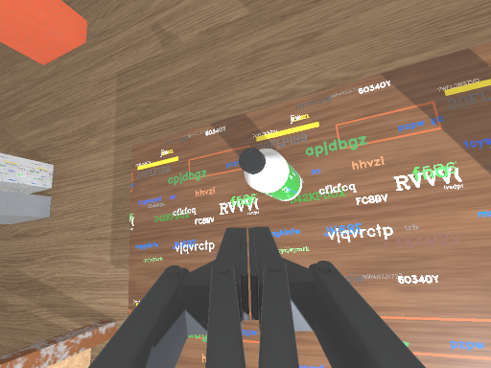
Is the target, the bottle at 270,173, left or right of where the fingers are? right
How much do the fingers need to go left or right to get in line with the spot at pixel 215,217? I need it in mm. left 59
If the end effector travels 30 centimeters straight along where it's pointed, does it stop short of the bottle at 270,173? No.
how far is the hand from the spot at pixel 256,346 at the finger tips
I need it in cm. 39.2
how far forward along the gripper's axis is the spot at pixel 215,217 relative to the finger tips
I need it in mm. 359
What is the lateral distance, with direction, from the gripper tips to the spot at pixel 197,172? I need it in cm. left 10.1
